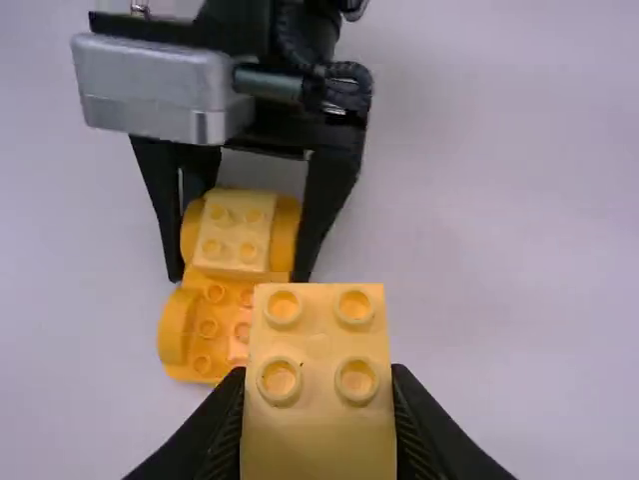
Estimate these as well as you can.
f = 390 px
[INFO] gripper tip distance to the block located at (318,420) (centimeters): 1.4
